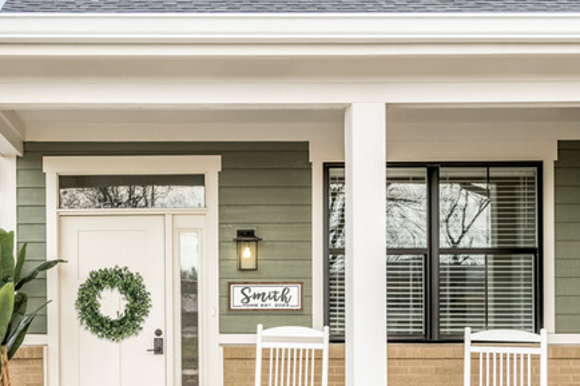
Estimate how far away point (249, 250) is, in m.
5.39
